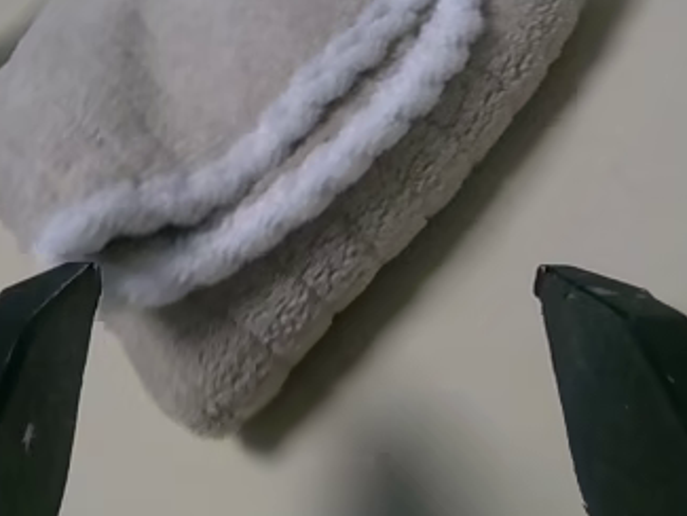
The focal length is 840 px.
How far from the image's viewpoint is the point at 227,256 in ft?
0.476

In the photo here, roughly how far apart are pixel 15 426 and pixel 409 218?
3.53 inches

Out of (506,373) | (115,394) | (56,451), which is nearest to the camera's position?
(56,451)

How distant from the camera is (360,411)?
153mm

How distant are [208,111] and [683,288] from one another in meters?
0.092

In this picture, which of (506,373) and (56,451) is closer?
(56,451)

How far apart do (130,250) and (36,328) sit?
0.191 ft

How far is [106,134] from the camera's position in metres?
0.171

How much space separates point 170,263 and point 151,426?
46mm

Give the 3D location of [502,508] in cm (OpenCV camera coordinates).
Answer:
(2.3, 3.8, 13.0)

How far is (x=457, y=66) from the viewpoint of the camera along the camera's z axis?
152 mm

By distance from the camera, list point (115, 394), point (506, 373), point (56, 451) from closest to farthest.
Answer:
point (56, 451) → point (506, 373) → point (115, 394)

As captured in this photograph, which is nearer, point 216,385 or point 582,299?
point 582,299

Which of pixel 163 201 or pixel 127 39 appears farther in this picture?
pixel 127 39

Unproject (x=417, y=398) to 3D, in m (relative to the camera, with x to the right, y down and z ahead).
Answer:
(0.012, 0.024, 0.148)

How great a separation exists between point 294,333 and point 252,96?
0.047m

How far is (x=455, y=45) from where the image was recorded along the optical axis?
15.2 centimetres

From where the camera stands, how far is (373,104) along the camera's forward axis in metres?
0.151

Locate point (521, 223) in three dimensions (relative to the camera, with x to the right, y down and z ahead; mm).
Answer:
(32, -7, 159)

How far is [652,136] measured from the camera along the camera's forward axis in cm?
15.5

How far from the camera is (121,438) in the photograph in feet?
0.587

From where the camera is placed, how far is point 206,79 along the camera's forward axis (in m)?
0.174
